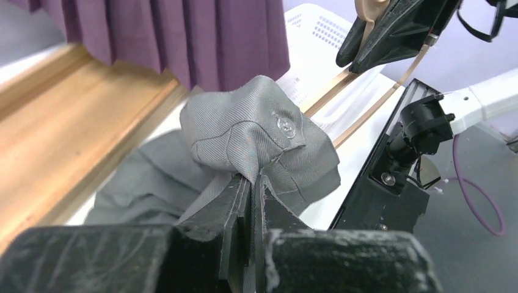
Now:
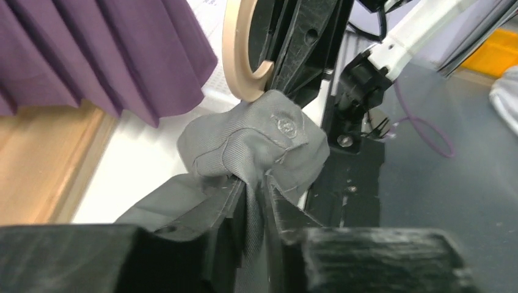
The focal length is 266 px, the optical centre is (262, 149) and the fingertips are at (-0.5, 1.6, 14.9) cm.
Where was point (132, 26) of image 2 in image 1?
[234, 11]
